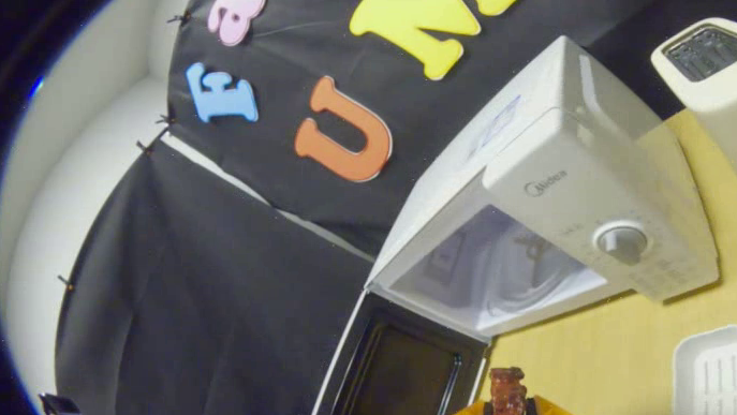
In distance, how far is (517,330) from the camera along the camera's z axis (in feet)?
1.60

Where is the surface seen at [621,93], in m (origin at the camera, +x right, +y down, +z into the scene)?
(0.266, -0.167, 0.297)

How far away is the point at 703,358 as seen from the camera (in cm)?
15.5

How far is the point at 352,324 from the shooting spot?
481mm

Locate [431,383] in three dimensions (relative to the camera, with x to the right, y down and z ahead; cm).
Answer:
(8.1, 30.3, 45.8)

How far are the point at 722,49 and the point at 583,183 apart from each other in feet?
0.86

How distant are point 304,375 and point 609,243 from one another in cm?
121.3

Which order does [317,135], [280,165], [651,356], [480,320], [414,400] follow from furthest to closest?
1. [280,165]
2. [317,135]
3. [480,320]
4. [414,400]
5. [651,356]

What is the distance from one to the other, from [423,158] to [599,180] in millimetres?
701

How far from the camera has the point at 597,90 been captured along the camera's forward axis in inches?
9.94

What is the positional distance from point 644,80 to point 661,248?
1.619 feet

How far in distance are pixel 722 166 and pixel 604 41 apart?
1.172ft

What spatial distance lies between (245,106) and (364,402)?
3.354 ft

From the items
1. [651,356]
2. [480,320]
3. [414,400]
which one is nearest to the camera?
[651,356]

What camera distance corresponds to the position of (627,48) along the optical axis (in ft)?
1.45

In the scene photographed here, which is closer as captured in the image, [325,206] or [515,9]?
[515,9]

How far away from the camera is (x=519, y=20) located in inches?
21.08

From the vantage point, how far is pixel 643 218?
0.628 feet

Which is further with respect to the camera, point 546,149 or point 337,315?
point 337,315

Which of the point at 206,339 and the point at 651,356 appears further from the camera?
the point at 206,339

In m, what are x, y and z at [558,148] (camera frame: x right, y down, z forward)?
(0.115, -0.047, 0.190)

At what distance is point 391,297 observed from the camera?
50.5cm

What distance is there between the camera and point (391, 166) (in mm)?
957
